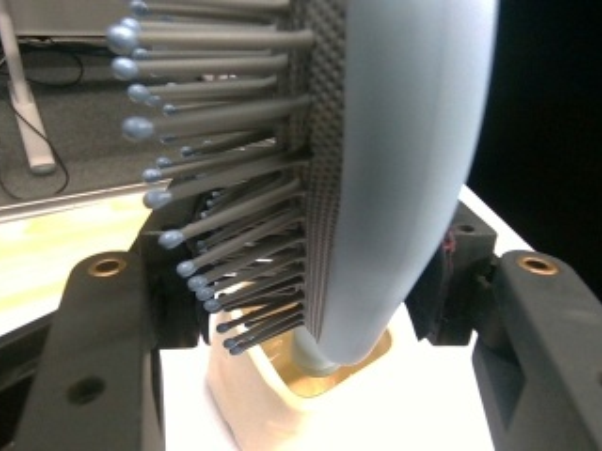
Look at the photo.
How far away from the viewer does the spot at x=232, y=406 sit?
23.7 centimeters.
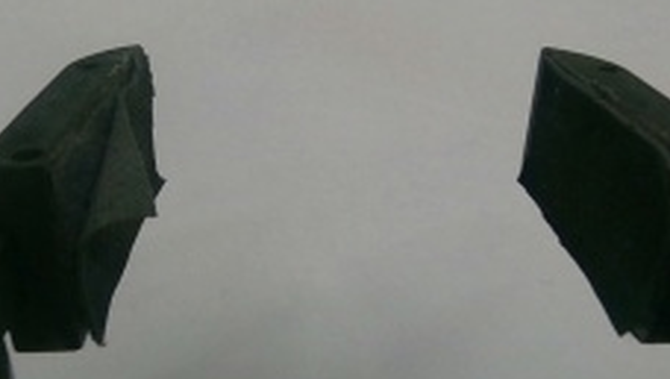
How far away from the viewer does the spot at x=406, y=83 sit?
22.9 centimeters.
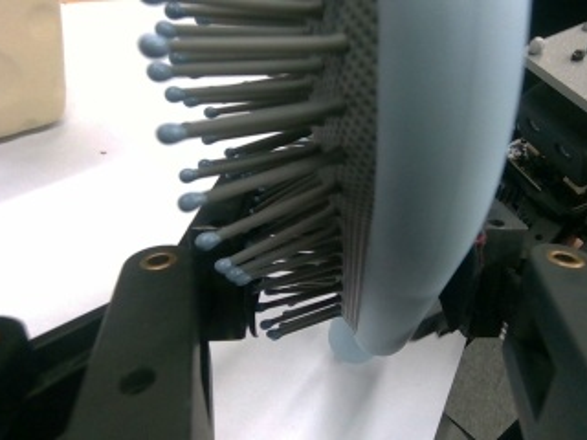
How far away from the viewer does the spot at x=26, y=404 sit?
6.5 centimeters.
